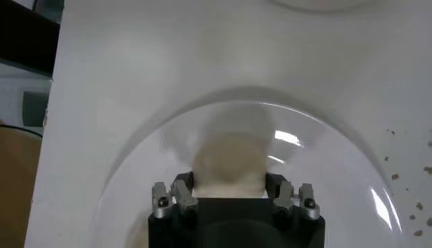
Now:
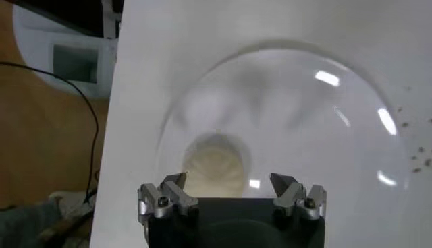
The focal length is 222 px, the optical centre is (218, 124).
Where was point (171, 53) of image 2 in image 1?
[109, 111]
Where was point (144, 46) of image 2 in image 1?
[77, 104]
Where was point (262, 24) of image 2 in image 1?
[215, 71]
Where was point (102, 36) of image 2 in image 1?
hidden
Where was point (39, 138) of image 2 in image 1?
[8, 189]
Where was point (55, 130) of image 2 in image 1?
[27, 178]
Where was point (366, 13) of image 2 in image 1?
[331, 51]
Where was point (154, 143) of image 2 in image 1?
[90, 222]
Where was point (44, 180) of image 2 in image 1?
[12, 238]
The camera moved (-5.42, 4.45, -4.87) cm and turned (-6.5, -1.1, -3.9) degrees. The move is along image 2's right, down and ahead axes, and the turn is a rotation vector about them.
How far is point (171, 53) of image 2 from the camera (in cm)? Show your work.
In image 1: (109, 111)
Lens distortion: small
With the camera's turn undone = (109, 111) rotated by (6.5, 1.1, 3.9) degrees = (115, 78)
Disparity in x = 115 - 171 = -56 px
Pixels from centre = 115 - 218 = -103 px
Depth = (focal length · move right - pixels from centre · move ahead) / disparity = (222 · (-5.42) - (-103) · (-4.87)) / (-56) = (-1203.24 - 501.61) / (-56) = -1704.85 / (-56) = 30.4 cm
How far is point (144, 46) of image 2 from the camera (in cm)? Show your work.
In image 1: (77, 104)
Lens distortion: small
With the camera's turn undone = (77, 104) rotated by (6.5, 1.1, 3.9) degrees = (83, 69)
Disparity in x = 83 - 144 = -61 px
Pixels from centre = 83 - 218 = -135 px
Depth = (focal length · move right - pixels from centre · move ahead) / disparity = (222 · (-5.42) - (-135) · (-4.87)) / (-61) = (-1203.24 - 657.45) / (-61) = -1860.69 / (-61) = 30.5 cm
